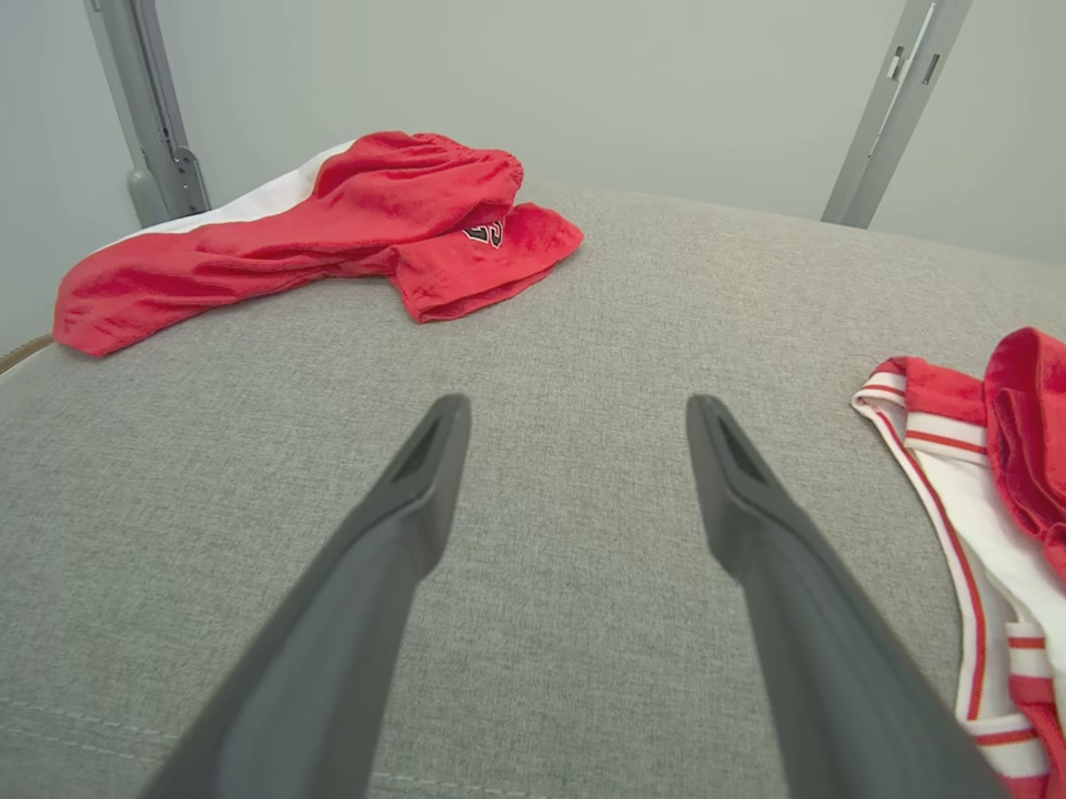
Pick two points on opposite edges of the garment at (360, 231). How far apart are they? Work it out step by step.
Real size: about 27.4 cm
Endpoints: (83, 260), (552, 212)
Size in the image = sqrt((552 - 83)^2 + (260 - 212)^2) = 471 px
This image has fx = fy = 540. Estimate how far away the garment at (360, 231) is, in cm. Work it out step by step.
Depth = focal length * real size / size in the image = 540 * 27.4 / 471 = 31.4 cm
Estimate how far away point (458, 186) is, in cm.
31.6
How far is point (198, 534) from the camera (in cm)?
19.1
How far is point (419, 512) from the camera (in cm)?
7.8
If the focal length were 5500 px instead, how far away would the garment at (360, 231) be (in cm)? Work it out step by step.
Depth = focal length * real size / size in the image = 5500 * 27.4 / 471 = 320.0 cm
